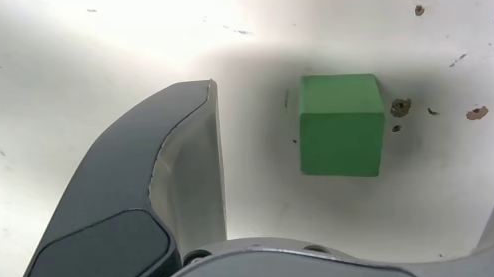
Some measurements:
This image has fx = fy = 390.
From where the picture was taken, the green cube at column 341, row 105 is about 19.0 cm away.
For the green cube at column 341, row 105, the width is 3.9 cm.
